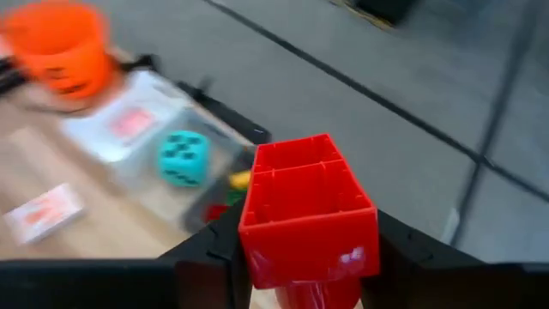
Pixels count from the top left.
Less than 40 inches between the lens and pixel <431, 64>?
No

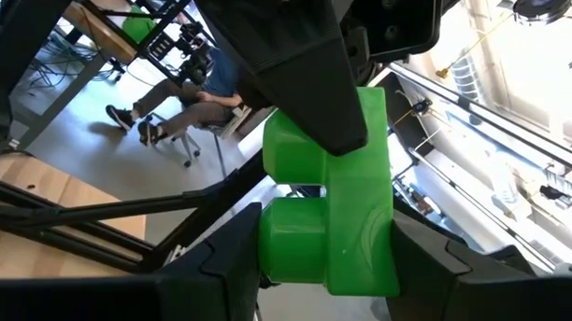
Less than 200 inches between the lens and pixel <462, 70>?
Yes

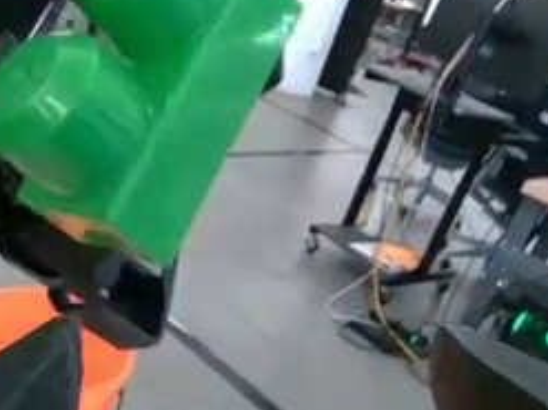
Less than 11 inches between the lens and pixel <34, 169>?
Yes

